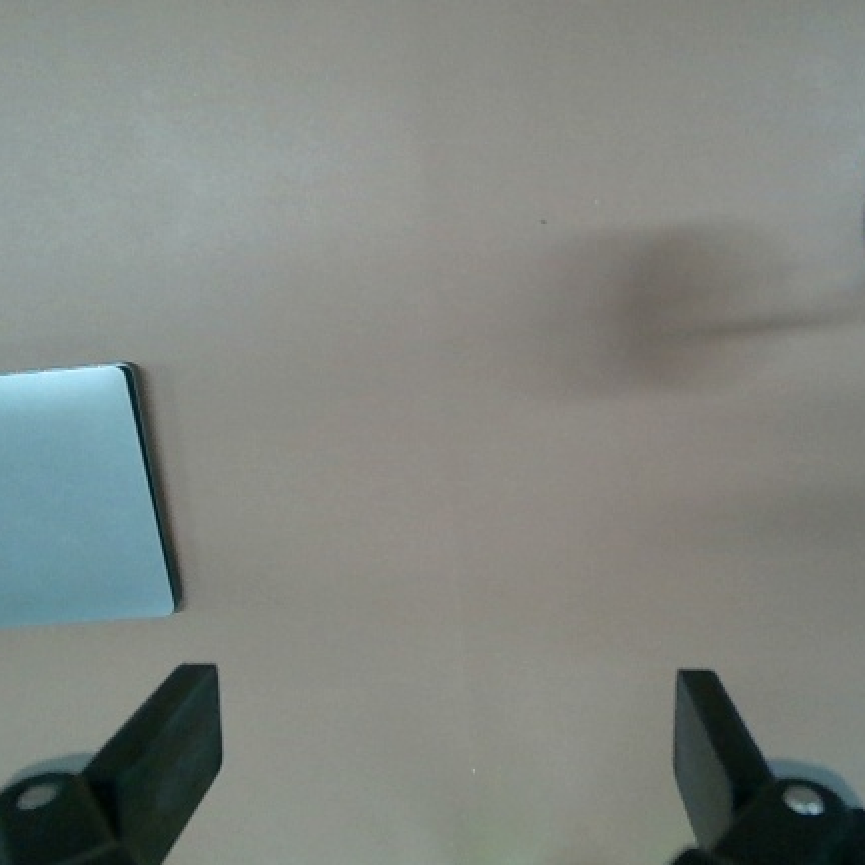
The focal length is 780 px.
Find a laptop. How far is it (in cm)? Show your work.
Pixel: (9, 491)
Edges: (3, 374), (20, 624)
Span in pixels = √((20 - 3)² + (624 - 374)²) = 251 px
Physical span ≈ 21.1 cm
Depth = focal length × physical span / span in pixels = 780 × 21.1 / 251 = 65.6 cm
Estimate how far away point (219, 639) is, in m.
0.649
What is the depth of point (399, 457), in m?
0.617
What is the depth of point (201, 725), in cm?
14.2
